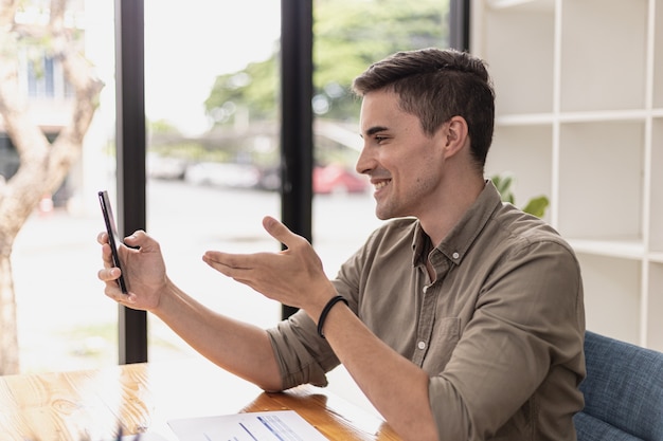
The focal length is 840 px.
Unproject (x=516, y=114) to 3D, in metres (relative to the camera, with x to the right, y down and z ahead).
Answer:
(0.72, -0.41, 3.26)

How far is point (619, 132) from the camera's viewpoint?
2924mm

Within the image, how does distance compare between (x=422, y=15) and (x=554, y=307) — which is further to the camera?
(x=422, y=15)

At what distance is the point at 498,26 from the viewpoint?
3273 millimetres

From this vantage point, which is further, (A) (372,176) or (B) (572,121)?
(B) (572,121)

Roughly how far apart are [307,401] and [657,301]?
4.49 feet

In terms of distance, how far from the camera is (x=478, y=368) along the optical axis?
129cm

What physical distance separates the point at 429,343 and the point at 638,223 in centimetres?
169

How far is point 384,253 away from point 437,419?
0.54 meters

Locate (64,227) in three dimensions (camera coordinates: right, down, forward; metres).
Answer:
(-0.84, 0.02, 2.64)

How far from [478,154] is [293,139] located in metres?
1.41

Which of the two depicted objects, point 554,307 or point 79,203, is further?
point 79,203

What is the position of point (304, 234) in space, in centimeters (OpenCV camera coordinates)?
(-10, 5, 298)

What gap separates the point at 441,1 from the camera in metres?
3.29

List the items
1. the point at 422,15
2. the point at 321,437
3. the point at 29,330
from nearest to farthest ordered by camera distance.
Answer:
the point at 321,437, the point at 29,330, the point at 422,15

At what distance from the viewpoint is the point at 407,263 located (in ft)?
5.62

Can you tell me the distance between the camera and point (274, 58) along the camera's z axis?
9.70ft

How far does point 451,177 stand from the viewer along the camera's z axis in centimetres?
162

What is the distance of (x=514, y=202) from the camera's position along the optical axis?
310cm

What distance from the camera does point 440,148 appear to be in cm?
160

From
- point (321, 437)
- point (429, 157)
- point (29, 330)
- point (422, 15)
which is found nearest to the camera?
point (321, 437)

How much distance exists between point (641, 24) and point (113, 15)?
69.0 inches

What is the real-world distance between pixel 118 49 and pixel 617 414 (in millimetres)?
1918
